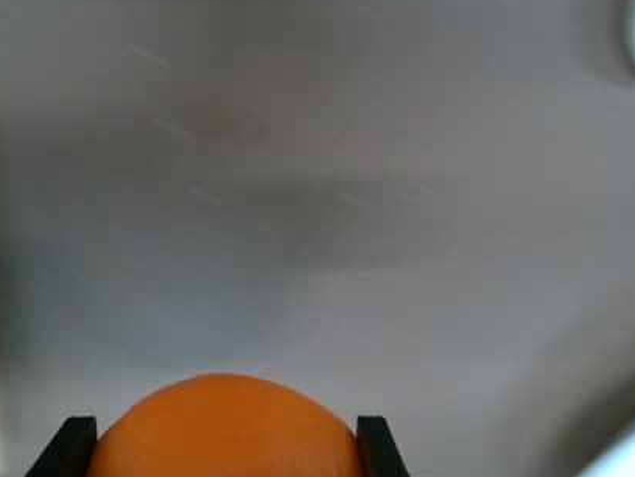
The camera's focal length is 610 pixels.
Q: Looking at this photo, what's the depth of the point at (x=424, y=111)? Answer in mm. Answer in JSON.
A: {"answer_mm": 210}
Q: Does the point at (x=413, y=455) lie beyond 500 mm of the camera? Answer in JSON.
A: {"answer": false}
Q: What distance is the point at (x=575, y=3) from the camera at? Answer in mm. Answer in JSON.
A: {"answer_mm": 196}
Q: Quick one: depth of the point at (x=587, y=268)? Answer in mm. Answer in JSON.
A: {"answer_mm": 272}
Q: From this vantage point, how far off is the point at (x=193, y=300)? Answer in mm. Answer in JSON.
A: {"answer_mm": 244}
